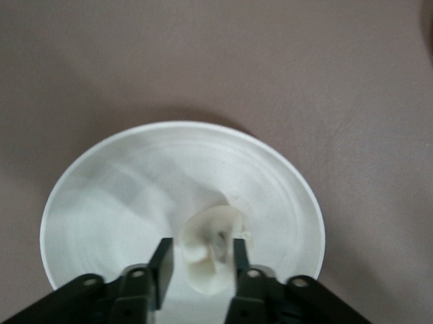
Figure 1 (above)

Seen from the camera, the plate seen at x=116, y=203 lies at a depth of 0.187 m.
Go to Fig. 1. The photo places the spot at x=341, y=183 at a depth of 0.199 m.
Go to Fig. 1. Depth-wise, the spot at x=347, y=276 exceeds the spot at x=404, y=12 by 0.067 m.
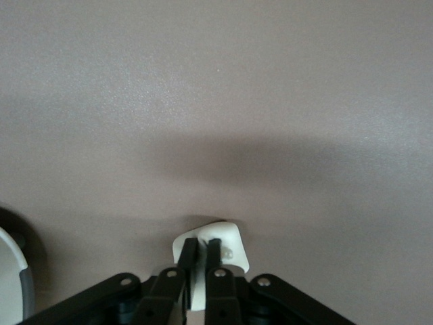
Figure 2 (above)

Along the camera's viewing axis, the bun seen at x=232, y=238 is 0.168 m out.
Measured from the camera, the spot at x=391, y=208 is 0.184 m away.
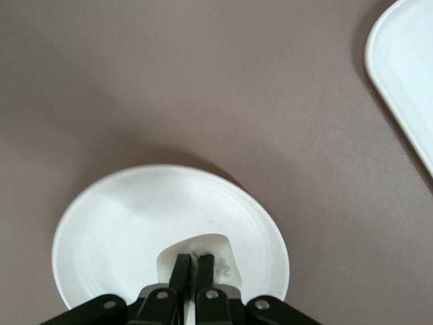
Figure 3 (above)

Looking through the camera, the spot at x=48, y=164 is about 0.249 m away.
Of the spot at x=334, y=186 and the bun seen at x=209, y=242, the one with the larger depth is the spot at x=334, y=186.
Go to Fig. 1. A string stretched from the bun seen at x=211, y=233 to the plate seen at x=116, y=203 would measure 0.072 m.
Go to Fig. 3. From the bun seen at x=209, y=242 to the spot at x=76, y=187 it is 0.141 m.
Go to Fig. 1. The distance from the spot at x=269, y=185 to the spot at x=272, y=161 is 0.020 m.
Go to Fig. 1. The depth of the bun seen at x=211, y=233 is 0.176 m.
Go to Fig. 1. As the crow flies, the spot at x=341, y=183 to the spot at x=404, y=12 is 0.117 m.
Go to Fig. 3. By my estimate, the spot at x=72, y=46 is 0.221 m from the camera.
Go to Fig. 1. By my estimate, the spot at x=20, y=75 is 0.163 m from the camera.
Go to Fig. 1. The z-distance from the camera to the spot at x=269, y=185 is 0.183 m.
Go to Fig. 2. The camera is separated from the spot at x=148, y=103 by 0.169 m.
